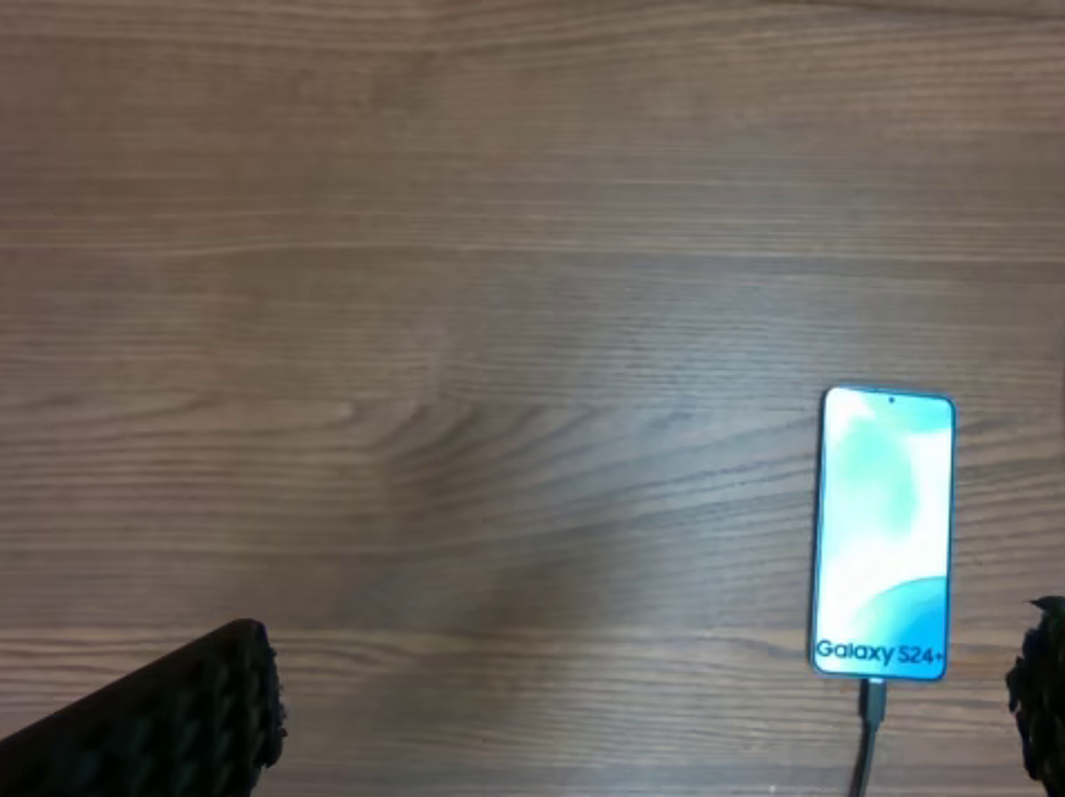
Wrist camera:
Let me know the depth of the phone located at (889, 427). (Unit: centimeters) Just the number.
40.8
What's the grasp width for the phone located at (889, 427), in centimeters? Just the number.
7.4
